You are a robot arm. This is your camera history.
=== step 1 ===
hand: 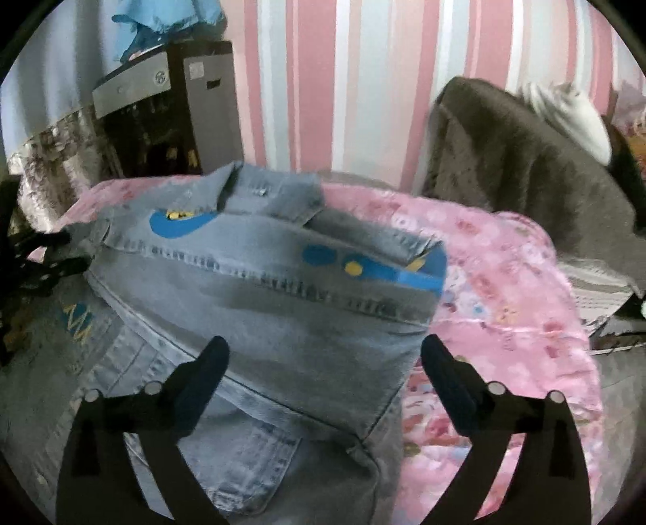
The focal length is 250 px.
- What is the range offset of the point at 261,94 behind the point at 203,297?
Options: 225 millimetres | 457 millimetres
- 457 millimetres
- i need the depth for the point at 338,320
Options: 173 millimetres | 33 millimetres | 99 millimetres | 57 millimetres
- 173 millimetres
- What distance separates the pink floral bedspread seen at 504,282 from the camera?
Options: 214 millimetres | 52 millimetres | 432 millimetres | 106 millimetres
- 214 millimetres
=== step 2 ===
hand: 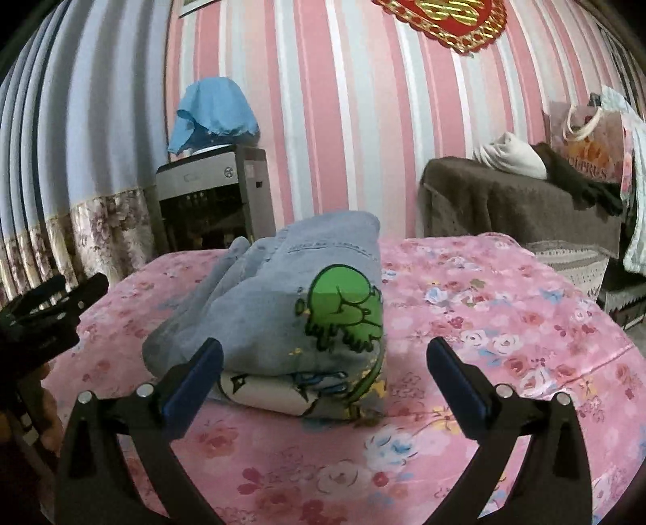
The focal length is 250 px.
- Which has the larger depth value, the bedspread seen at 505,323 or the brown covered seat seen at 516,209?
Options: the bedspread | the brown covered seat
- the brown covered seat
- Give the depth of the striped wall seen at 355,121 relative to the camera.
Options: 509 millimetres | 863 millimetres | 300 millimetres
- 863 millimetres
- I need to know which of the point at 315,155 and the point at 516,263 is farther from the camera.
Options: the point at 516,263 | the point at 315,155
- the point at 315,155
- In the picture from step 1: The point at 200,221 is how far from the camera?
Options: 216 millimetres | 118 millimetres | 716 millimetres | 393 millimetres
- 216 millimetres
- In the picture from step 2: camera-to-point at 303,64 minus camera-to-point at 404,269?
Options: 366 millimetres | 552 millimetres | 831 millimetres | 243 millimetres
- 366 millimetres
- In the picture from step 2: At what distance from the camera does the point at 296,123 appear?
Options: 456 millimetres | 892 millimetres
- 892 millimetres
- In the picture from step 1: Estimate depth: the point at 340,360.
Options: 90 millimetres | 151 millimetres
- 151 millimetres
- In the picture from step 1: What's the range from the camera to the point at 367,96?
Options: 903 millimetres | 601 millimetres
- 601 millimetres
